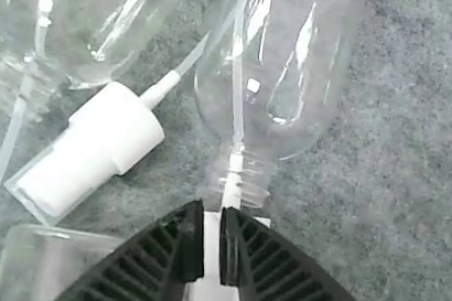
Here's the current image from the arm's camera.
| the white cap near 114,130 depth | 14.0 centimeters. |
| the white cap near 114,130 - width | 1.7 centimeters. |
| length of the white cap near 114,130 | 4.2 centimeters. |
